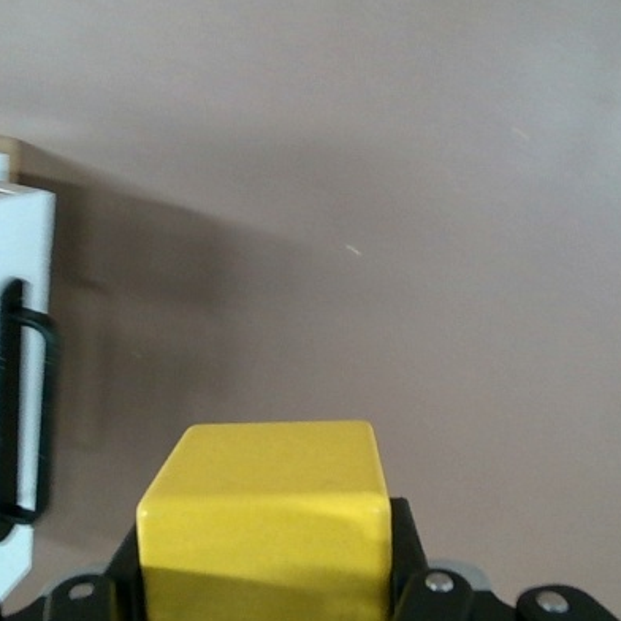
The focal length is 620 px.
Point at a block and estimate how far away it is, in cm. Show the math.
Location: (266, 515)
Endpoints: (140, 551), (390, 551)
Size in pixels = 390 - 140 = 250 px
Actual size: about 5.1 cm
Depth = focal length * actual size / size in pixels = 620 * 5.1 / 250 = 12.6 cm
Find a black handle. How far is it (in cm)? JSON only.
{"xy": [8, 514], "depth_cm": 43.9}
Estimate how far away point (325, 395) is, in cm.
54.4
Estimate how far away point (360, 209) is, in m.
0.494
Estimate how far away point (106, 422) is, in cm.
60.0
